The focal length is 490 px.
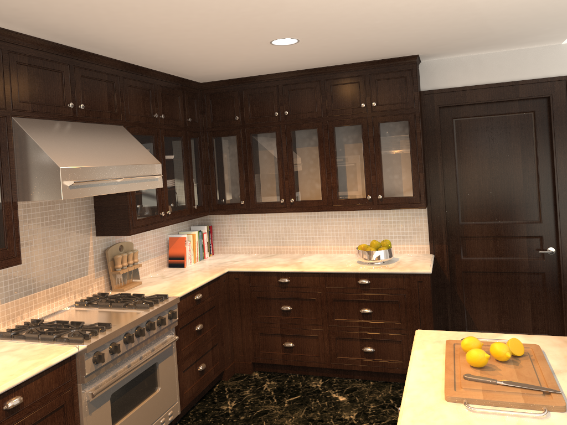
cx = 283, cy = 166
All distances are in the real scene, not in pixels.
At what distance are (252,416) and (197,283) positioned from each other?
1.02 meters

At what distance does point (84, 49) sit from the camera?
3113 mm

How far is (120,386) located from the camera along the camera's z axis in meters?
2.81

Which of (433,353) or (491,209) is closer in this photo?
(433,353)

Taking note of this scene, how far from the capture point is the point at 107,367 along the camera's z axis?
2.68m

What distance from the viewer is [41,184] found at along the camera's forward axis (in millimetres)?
2557

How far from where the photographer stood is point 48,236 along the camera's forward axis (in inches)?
125

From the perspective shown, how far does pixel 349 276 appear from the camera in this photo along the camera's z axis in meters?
3.90

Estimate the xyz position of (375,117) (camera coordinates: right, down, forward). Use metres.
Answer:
(0.77, -0.41, 4.10)

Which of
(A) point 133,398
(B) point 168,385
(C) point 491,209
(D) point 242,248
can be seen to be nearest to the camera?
(A) point 133,398

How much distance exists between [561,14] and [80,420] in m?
3.61

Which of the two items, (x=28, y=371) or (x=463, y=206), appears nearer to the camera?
(x=28, y=371)

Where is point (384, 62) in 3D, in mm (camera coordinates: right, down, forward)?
(839, -865, 4059)

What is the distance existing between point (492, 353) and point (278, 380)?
96.8 inches

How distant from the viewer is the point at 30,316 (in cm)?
300

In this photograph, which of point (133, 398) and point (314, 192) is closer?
point (133, 398)

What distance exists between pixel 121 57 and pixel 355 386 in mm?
3036

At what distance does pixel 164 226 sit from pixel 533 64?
3263 mm

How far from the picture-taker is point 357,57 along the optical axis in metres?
3.91

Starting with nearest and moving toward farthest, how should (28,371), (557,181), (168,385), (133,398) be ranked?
(28,371), (133,398), (168,385), (557,181)

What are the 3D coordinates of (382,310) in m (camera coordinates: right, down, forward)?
(0.78, 1.13, 3.83)

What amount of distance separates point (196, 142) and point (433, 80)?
218 centimetres

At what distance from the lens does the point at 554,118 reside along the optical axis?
12.9 ft
